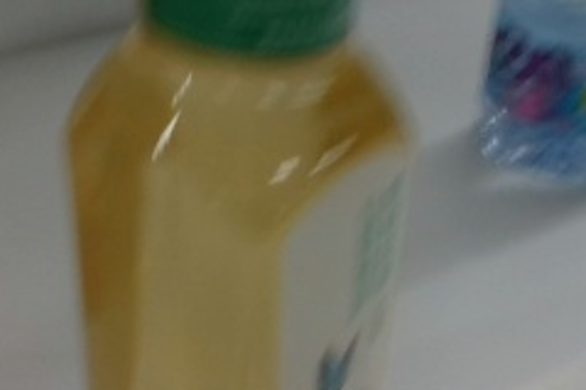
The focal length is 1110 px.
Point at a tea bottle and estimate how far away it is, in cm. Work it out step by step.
Position in the image: (241, 256)
Edges: (74, 223), (400, 223)
Size in the image = 400 - 74 = 326 px
True size ≈ 6.2 cm
Depth = focal length · true size / size in the image = 1110 · 6.2 / 326 = 21.1 cm
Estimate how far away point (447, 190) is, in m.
0.401
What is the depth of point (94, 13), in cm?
49.2
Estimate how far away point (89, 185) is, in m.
0.201
